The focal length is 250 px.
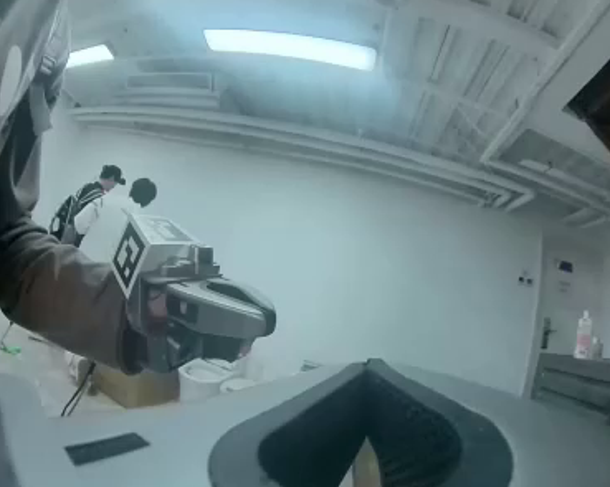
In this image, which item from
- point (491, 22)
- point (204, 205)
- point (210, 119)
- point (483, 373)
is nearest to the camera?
point (491, 22)

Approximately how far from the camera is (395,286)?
215.8 cm

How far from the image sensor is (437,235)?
86.23 inches

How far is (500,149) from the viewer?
58.88 inches

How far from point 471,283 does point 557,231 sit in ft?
4.428

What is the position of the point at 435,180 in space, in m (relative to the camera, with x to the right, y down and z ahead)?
(1.247, -0.623, 2.161)

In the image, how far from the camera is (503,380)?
1.757 m

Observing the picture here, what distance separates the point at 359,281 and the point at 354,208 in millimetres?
708

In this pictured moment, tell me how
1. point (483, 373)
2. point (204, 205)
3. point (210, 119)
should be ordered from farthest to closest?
1. point (204, 205)
2. point (210, 119)
3. point (483, 373)

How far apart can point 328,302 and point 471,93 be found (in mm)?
2139

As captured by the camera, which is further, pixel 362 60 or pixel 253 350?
pixel 253 350

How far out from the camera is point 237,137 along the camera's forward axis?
2.685 meters

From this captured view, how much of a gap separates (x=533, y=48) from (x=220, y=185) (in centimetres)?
288.2

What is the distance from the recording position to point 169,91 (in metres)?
2.320

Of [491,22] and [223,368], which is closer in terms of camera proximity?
[491,22]

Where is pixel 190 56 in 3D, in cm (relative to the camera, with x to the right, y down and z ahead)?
(-106.4, -157.4, 186.6)

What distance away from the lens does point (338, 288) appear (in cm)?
224.9

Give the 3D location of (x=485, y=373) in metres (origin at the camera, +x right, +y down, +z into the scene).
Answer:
(1.637, 1.282, 1.814)

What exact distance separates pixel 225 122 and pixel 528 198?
10.098 feet

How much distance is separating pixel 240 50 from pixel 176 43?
3.041 ft

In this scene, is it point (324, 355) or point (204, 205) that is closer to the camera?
point (324, 355)

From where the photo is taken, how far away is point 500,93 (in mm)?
1304

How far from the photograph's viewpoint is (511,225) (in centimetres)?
205.8
